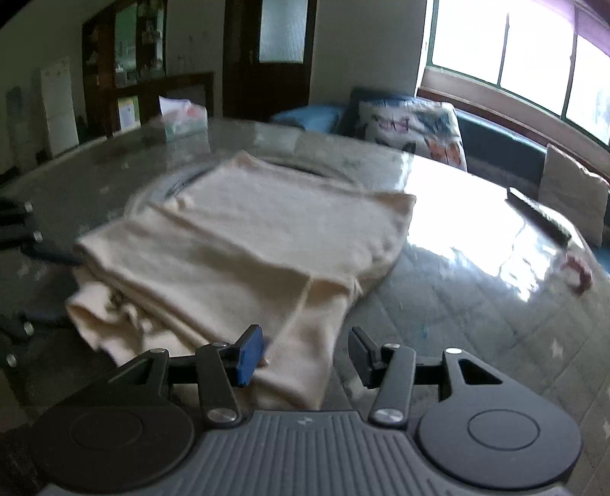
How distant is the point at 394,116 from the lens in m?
1.375

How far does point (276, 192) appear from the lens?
0.354 meters

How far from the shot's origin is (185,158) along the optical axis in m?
0.445

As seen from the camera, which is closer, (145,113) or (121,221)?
(121,221)

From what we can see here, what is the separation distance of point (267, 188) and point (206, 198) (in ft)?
0.269

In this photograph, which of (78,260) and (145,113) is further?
(145,113)

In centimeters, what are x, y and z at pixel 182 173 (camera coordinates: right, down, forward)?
(-19.1, -14.2, 39.7)

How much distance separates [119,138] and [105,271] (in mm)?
604

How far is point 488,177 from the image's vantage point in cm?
146.1

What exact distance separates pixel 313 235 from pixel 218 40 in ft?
8.434

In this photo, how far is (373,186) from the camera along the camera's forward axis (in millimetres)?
394

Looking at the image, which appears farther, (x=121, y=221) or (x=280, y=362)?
(x=121, y=221)

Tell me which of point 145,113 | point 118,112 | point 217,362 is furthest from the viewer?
point 118,112

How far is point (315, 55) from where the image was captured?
1657 mm

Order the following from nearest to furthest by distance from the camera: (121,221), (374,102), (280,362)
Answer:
(280,362) < (121,221) < (374,102)

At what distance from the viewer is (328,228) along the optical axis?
11.56 inches

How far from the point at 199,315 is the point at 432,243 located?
248 millimetres

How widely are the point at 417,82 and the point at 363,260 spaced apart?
1.897 m

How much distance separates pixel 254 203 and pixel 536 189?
1.897 m

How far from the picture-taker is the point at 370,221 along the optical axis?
1.005 feet

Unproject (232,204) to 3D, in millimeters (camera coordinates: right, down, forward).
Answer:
(-85, -71, 324)

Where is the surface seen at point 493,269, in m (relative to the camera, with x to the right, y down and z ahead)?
(0.210, 0.005, 0.266)

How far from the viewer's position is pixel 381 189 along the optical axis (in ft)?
1.281
